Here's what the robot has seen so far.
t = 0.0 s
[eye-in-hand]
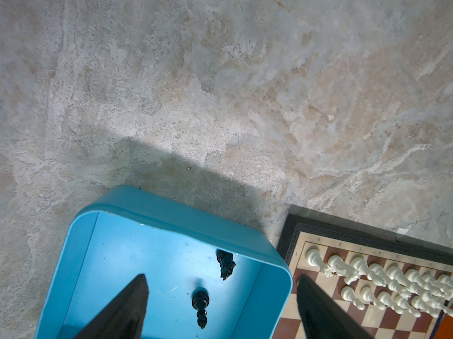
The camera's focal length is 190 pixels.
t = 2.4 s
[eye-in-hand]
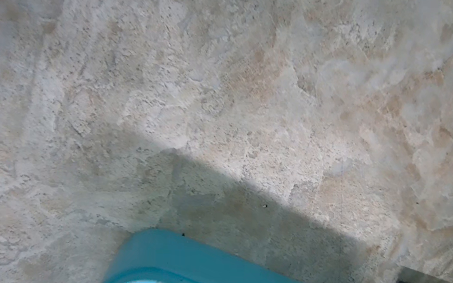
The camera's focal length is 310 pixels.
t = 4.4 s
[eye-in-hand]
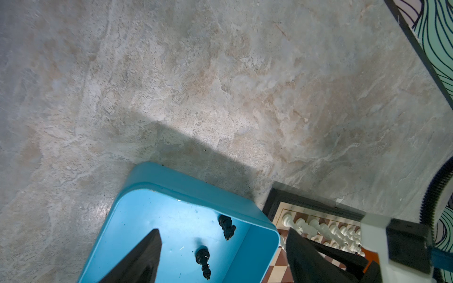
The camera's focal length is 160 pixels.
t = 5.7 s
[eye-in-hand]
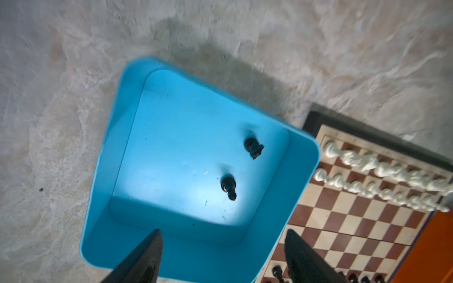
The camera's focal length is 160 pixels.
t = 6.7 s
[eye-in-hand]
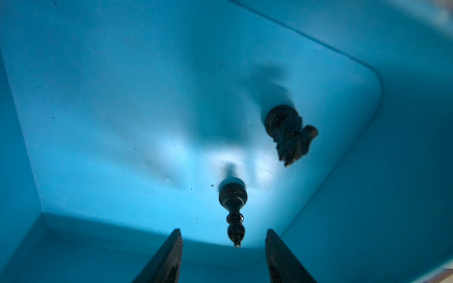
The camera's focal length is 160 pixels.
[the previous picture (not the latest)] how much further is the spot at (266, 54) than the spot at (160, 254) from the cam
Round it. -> Around 0.09 m.
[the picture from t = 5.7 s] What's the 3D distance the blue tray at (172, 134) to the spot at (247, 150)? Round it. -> Around 0.09 m.
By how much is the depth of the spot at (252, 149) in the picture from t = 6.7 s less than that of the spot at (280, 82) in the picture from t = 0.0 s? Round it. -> 0.10 m.
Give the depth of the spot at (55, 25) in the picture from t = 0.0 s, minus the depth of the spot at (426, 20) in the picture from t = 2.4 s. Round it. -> -0.05 m.
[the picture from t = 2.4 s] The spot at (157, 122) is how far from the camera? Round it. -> Around 0.19 m.
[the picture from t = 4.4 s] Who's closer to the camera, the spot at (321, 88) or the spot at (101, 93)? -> The spot at (101, 93).
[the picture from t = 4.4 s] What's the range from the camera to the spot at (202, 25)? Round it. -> Around 0.17 m.
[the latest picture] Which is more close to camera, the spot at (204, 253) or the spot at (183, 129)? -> The spot at (183, 129).
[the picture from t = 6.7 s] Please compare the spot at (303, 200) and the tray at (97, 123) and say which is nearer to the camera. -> The tray at (97, 123).
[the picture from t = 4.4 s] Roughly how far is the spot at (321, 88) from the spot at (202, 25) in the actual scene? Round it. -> Around 0.19 m.
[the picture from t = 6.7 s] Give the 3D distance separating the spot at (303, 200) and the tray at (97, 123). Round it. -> Around 0.14 m.
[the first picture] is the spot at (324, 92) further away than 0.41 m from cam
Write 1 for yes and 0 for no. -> 0
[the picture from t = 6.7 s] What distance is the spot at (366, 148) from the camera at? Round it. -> Around 0.09 m.
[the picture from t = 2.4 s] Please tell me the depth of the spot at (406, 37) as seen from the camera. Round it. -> Around 0.20 m.
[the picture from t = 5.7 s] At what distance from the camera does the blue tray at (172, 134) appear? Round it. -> Around 0.18 m.
